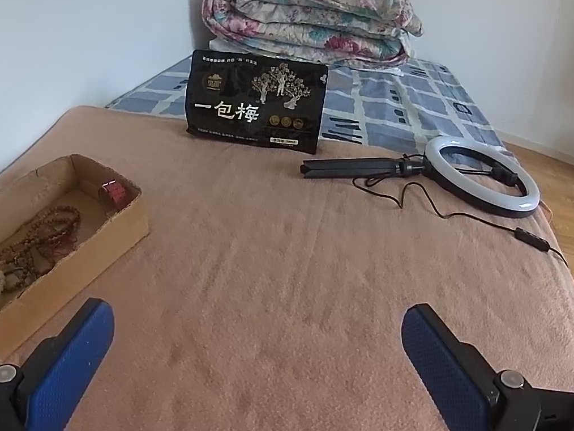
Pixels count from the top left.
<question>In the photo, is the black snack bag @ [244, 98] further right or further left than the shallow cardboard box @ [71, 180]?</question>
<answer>right</answer>
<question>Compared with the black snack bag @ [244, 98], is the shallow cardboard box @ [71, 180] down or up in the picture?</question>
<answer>down</answer>
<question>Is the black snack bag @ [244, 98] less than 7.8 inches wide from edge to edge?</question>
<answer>yes</answer>
